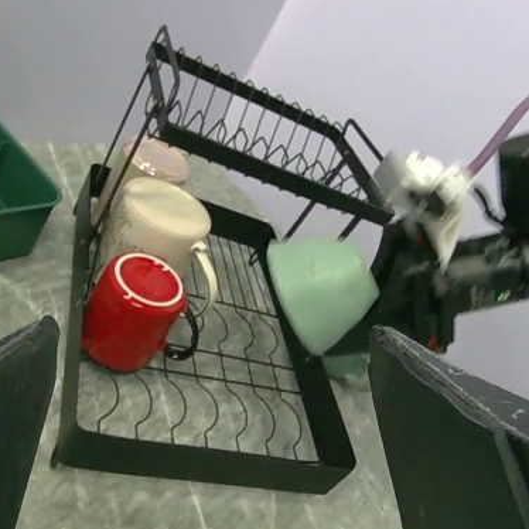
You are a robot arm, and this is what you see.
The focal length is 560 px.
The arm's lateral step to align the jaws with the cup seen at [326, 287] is 6.9 cm right.
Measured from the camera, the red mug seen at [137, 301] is 50.2 cm away.
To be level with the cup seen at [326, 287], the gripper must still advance 16.1 cm.
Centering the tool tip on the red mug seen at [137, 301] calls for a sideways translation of 8.4 cm left.
